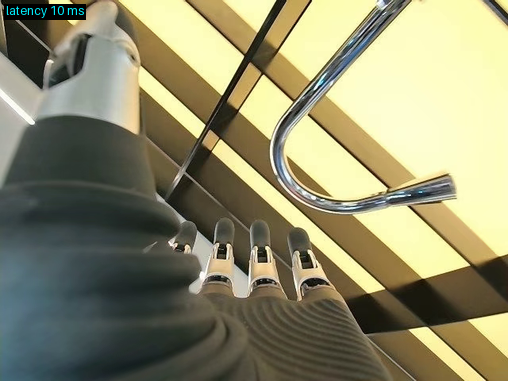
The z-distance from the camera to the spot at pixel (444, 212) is 524 millimetres.
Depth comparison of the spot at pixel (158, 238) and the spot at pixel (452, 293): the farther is the spot at pixel (452, 293).
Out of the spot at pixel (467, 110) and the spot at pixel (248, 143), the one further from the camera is the spot at pixel (248, 143).
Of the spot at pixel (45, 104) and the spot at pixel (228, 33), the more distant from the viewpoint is the spot at pixel (228, 33).
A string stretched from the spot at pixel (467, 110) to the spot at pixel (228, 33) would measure 470 millimetres.
